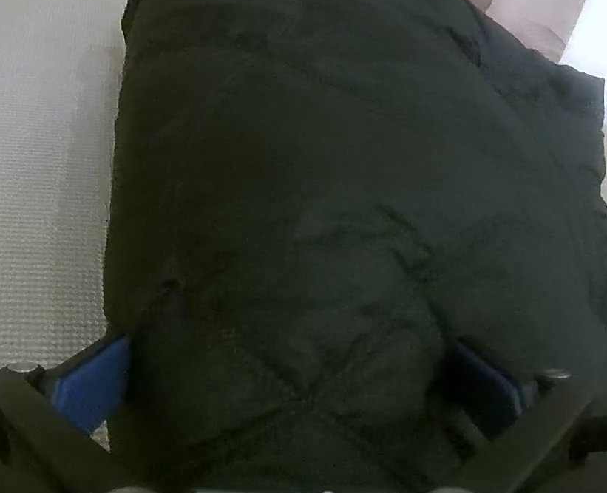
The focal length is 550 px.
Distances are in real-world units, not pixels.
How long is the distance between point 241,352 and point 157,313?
0.03m

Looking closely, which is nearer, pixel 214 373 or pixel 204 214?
pixel 214 373

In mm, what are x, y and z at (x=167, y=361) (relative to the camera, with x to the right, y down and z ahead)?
(-36, 30, 140)

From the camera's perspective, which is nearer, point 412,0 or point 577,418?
point 577,418

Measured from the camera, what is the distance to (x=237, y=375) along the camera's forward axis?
13.6 cm

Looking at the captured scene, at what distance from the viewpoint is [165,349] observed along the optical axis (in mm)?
142

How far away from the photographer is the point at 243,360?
5.44 inches

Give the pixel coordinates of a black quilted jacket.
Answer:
(338, 126)

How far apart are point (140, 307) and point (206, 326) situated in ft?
0.07

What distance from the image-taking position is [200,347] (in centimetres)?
14.1

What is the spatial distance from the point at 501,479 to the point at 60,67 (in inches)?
16.55

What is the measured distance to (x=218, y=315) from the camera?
0.14 meters

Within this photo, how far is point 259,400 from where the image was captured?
133 millimetres

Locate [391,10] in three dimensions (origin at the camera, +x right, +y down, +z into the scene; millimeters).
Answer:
(44, -116, 254)

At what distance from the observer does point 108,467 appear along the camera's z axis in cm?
6.9

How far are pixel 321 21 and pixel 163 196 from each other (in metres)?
0.12

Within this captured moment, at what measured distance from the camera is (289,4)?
0.779ft
